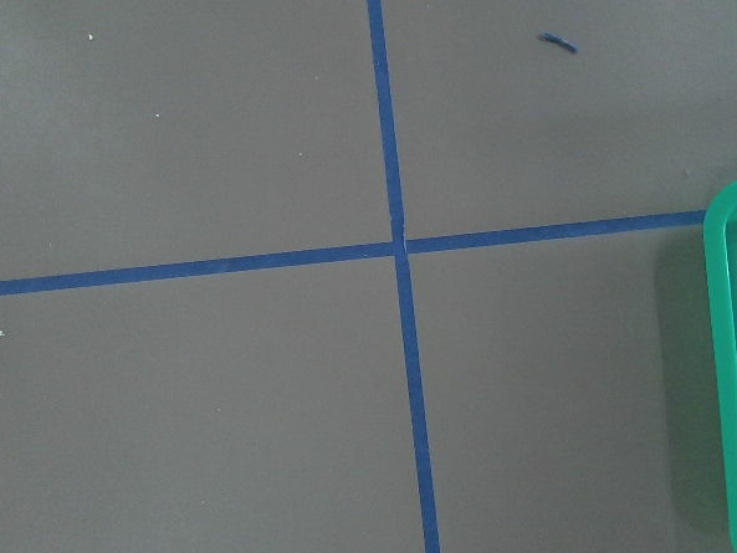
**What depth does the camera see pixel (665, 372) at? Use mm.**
400mm.

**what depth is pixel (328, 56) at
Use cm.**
41.4cm.

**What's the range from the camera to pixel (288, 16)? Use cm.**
41.6cm.

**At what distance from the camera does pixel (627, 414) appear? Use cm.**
39.9cm.

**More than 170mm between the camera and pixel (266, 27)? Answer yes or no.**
Yes.

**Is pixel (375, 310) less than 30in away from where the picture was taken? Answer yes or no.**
Yes.

